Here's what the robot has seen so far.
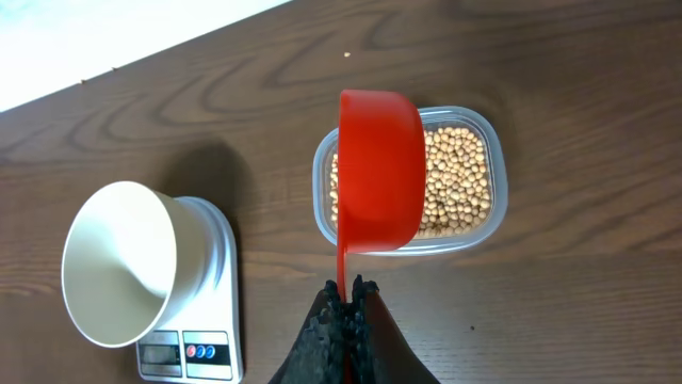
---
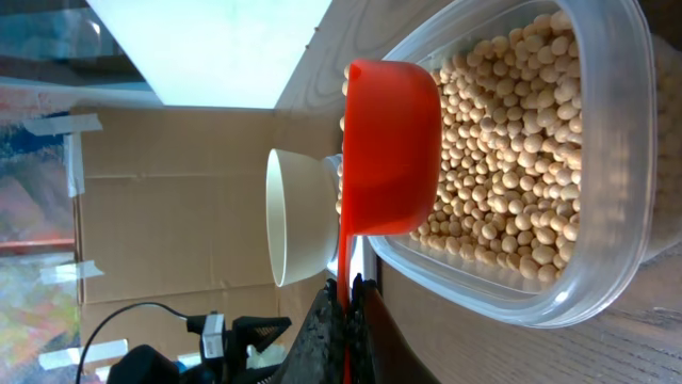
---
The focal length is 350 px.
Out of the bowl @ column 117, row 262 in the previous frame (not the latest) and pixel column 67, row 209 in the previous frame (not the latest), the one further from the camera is pixel column 67, row 209 in the previous frame (not the latest).
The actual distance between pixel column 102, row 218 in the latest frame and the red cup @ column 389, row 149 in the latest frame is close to 122.0 cm.
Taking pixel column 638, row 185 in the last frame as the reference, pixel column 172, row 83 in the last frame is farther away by 82.4 cm.
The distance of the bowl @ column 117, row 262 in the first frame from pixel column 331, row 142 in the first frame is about 31.5 cm.
